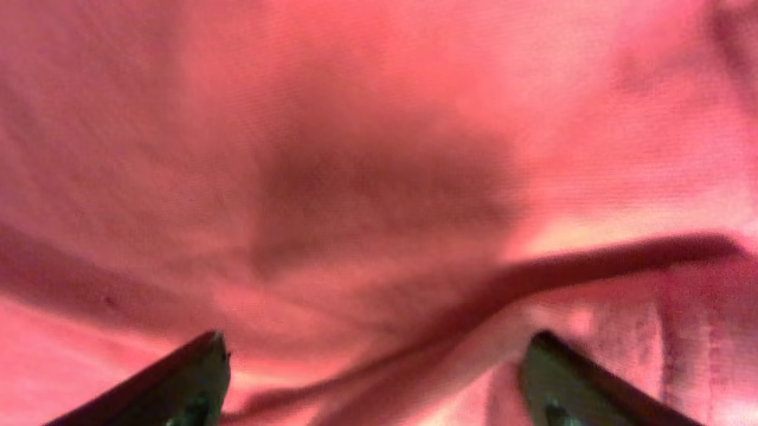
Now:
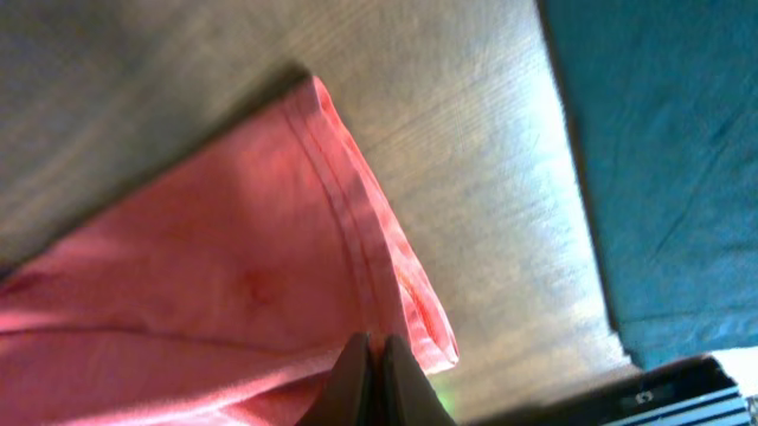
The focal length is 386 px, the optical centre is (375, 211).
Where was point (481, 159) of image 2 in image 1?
out of view
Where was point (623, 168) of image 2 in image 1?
out of view
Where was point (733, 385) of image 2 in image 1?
out of view
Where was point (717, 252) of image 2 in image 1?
out of view
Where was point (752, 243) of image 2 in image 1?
out of view
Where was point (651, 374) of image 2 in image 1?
out of view
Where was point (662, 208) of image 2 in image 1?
out of view
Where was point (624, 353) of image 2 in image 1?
out of view
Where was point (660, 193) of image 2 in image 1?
out of view
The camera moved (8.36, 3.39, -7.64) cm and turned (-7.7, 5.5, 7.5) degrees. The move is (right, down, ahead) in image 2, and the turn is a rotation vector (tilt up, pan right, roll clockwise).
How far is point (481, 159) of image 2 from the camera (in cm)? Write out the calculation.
In image 1: out of view, so can't triangulate
Depth by eye ~ 17.8 cm
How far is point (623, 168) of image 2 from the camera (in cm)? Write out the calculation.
In image 1: out of view, so can't triangulate
Depth by eye ~ 17.6 cm
